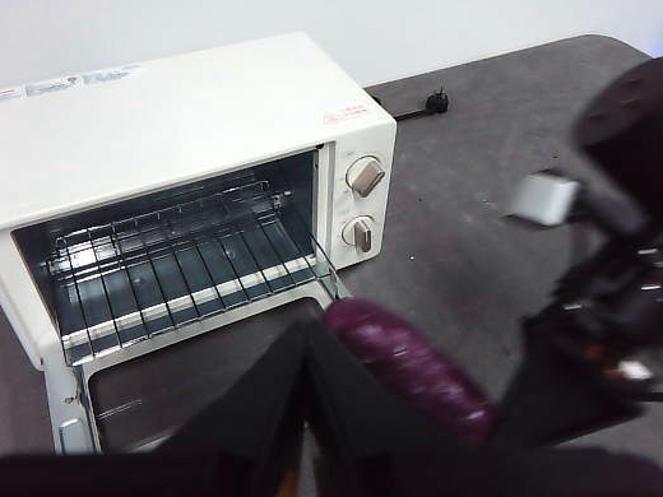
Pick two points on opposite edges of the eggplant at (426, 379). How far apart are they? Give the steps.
Physical size ≈ 9.2 cm
Edges: (337, 301), (486, 432)
Size in the image = √((486 - 337)² + (432 - 301)²) = 198 px
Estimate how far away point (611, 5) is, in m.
1.099
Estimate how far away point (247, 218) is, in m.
0.675
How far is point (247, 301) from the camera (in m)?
0.573
